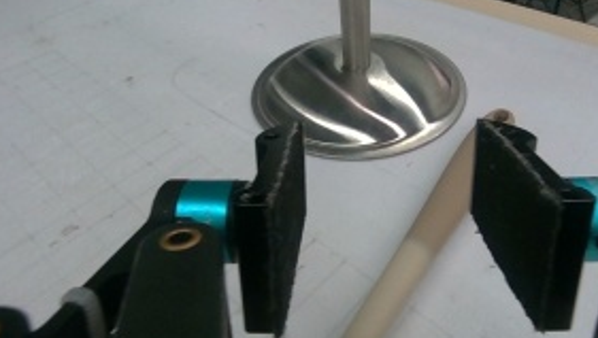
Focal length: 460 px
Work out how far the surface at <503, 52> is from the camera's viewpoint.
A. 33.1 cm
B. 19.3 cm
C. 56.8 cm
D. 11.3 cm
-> A
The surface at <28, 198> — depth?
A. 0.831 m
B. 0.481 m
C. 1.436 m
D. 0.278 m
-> D
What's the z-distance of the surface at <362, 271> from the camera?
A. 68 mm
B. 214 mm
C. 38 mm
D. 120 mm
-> B
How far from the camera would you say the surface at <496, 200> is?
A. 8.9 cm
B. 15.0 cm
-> A
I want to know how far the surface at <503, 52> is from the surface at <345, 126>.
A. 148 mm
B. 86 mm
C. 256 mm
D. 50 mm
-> A
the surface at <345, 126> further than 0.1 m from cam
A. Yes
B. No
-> A
